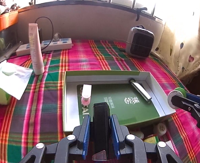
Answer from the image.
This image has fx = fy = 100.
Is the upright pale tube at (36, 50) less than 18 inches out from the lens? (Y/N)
Y
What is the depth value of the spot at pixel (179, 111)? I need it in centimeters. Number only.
23.6
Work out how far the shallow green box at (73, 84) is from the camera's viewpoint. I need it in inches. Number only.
10.0
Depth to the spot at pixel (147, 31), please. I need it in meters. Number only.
0.370
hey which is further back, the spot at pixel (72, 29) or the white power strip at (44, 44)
spot at pixel (72, 29)
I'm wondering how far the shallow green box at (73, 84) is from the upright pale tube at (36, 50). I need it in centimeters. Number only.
13.2
